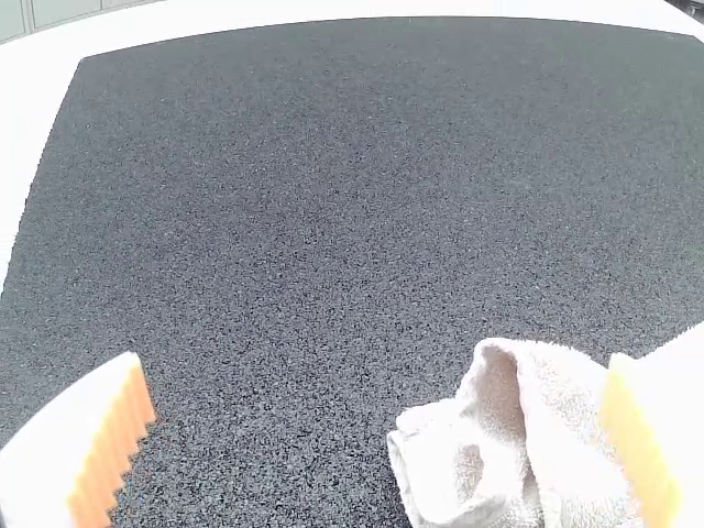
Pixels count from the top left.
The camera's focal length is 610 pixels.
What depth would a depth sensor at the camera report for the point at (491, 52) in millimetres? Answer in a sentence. The point at (491, 52) appears at a camera distance of 661 mm.
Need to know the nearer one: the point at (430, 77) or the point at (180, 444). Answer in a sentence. Of the point at (430, 77) and the point at (180, 444), the one in front from the camera's view is the point at (180, 444).
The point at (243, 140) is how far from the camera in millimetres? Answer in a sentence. From the lens, the point at (243, 140) is about 487 mm away.
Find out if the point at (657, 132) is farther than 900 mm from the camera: no
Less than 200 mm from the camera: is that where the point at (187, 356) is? no
